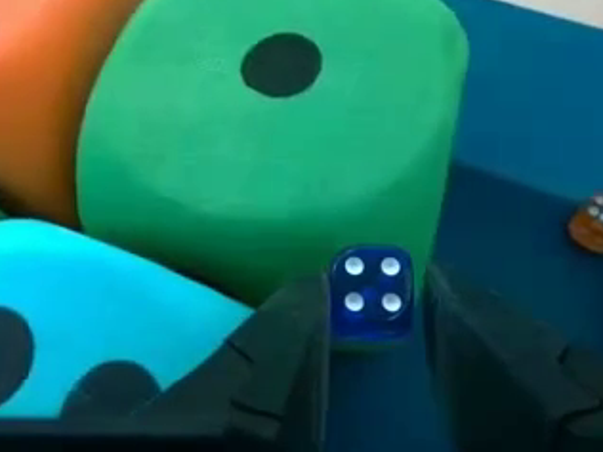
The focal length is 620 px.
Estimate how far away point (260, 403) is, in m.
0.060
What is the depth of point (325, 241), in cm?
12.0
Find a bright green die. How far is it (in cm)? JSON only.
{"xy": [273, 105], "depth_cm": 12.8}
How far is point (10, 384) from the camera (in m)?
0.102
